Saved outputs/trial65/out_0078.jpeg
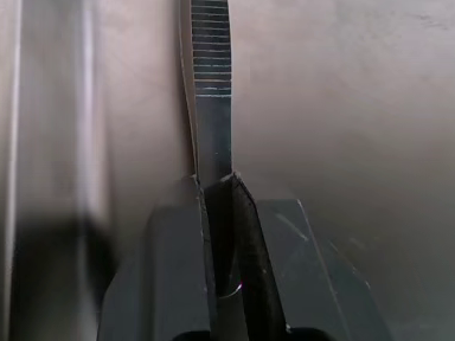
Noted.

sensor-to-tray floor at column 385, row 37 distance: 14 cm.
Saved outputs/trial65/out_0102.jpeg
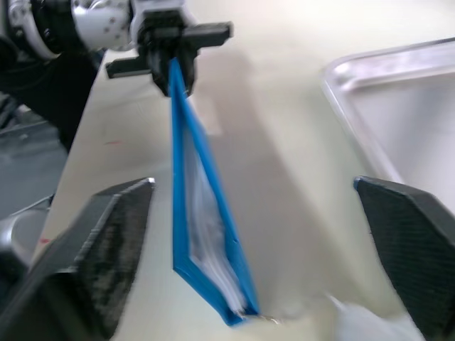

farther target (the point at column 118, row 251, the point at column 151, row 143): The point at column 151, row 143.
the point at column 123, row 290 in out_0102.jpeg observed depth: 7 cm.
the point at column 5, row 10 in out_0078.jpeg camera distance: 10 cm.
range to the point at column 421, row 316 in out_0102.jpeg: 7 cm.
